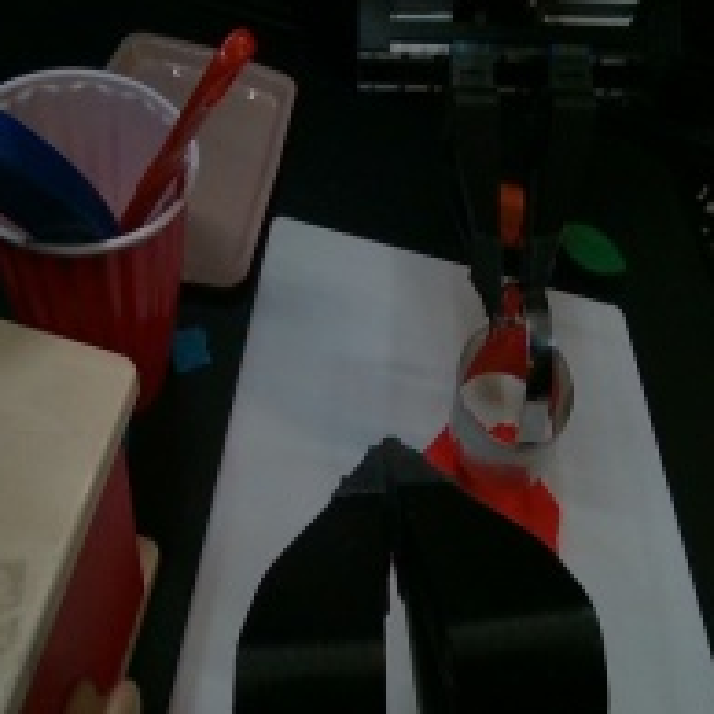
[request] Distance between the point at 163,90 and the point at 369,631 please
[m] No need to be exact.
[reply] 0.47 m
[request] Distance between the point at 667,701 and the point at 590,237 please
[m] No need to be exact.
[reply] 0.27 m
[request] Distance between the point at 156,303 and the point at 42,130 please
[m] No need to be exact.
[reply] 0.08 m
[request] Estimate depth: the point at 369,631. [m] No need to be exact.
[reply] 0.07 m
